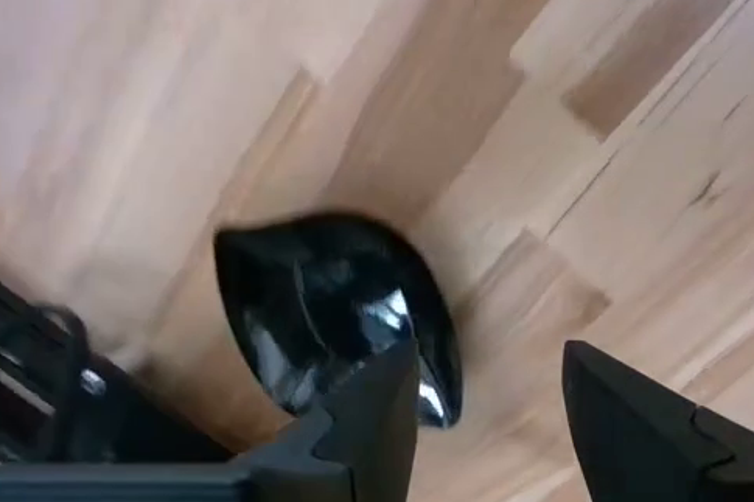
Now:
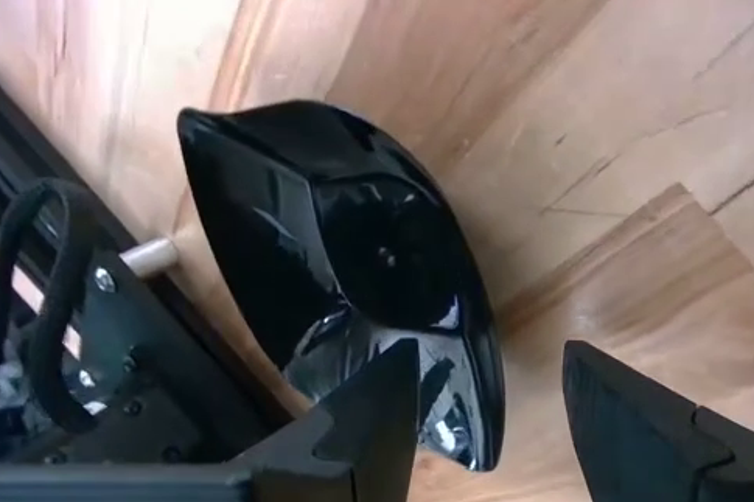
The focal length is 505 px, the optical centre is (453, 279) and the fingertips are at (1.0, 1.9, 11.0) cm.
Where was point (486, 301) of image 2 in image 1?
[441, 311]
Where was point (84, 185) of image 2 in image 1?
[58, 312]
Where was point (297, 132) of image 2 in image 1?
[314, 234]
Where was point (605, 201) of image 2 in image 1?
[486, 253]
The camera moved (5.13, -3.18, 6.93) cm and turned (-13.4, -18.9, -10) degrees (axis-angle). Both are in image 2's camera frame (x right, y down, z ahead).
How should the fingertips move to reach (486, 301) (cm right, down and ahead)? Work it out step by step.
In image 1: (441, 311)
Lens distortion: small
With the camera's turn undone = (441, 311) rotated by (13.4, 18.9, 10) degrees = (618, 203)
Disparity in x = 618 - 486 = 132 px
Pixels from centre = 618 - 453 = 165 px
Depth = (focal length × move right - pixels from centre × move ahead) / disparity = (505 × 5.13 - 165 × 6.93) / 132 = (2590.65 - 1143.45) / 132 = 1447.2 / 132 = 11.0 cm
Right of the camera = (x - centre x) × depth / focal length = (486 - 453) × 11.0 / 505 = 0.7 cm
Down from the camera = (y - centre y) × depth / focal length = (301 - 279) × 11.0 / 505 = 0.5 cm
From the fingertips = (right, down, depth) - fingertips = (0.7, 0.5, 11.0) - (1.0, 1.9, 11.0) = (-0.3, -1.4, 0.0) cm
If I closed now, would that point be between the fingertips? maybe
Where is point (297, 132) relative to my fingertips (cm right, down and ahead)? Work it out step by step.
In image 1: (314, 234)
Lens distortion: small
With the camera's turn undone = (314, 234) rotated by (13.4, 18.9, 10) degrees = (502, 103)
Disparity in x = 502 - 297 = 205 px
Pixels from centre = 502 - 453 = 49 px
Depth = (focal length × move right - pixels from centre × move ahead) / disparity = (505 × 5.13 - 49 × 6.93) / 205 = (2590.65 - 339.57) / 205 = 2251.08 / 205 = 11.0 cm
Right of the camera = (x - centre x) × depth / focal length = (297 - 453) × 11.0 / 505 = -3.4 cm
Down from the camera = (y - centre y) × depth / focal length = (132 - 279) × 11.0 / 505 = -3.2 cm
From the fingertips = (right, down, depth) - fingertips = (-3.4, -3.2, 11.0) - (1.0, 1.9, 11.0) = (-4.4, -5.1, 0.0) cm
If I closed now, would that point be between the fingertips? no
